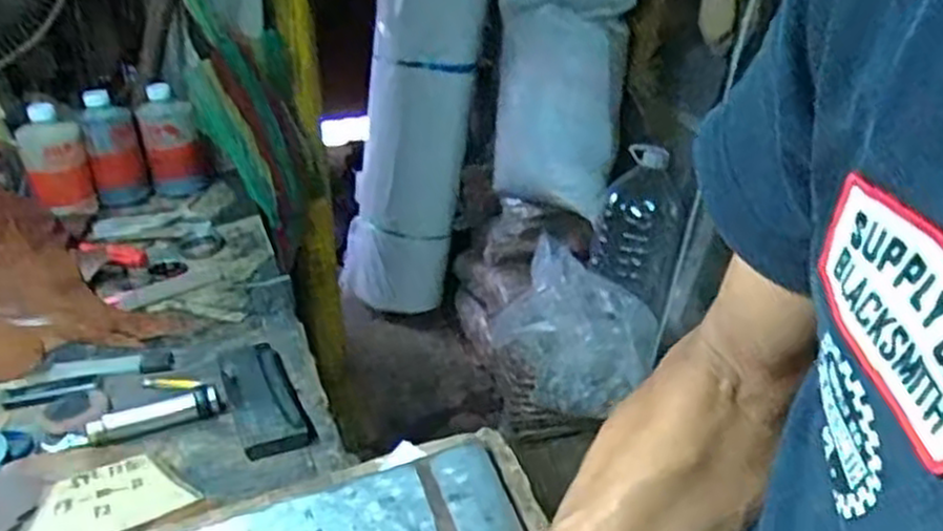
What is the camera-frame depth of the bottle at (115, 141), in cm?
108.7
